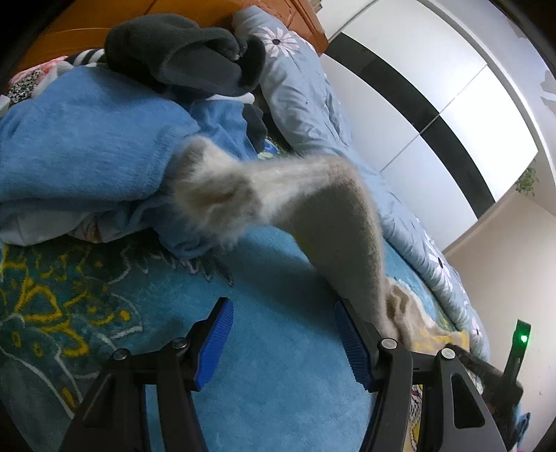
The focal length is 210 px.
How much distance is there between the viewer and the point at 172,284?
143 millimetres

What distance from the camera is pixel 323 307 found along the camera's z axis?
0.764 ft

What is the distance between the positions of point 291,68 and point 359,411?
2.327ft

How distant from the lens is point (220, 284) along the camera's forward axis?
171 millimetres

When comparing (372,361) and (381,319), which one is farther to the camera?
(381,319)

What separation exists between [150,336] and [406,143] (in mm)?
1926

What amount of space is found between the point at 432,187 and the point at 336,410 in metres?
1.969

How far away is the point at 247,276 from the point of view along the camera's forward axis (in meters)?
0.195

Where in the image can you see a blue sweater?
[87, 132]

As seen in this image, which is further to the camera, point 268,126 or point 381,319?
point 268,126

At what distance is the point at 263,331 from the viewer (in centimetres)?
16.8

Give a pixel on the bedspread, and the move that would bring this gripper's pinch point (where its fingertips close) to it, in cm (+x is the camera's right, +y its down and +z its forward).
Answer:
(271,347), offset (-0.7, 5.1, 3.1)

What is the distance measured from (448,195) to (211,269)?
2.084m

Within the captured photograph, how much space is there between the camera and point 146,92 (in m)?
0.091

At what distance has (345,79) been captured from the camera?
1.276 meters

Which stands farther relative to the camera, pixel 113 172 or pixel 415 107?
pixel 415 107

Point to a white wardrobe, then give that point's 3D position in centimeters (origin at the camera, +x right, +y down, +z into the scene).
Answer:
(434,115), at (126.3, -106.1, 117.4)

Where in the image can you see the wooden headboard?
(87, 21)

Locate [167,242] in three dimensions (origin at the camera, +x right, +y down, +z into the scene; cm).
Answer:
(-8.5, -0.2, 14.4)

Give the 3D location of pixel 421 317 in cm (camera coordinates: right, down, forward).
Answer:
(28.7, 15.0, 34.8)

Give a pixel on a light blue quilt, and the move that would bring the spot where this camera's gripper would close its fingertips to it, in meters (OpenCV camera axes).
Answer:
(312, 104), offset (0.098, -0.458, 0.412)

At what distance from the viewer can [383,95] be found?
125.5 cm
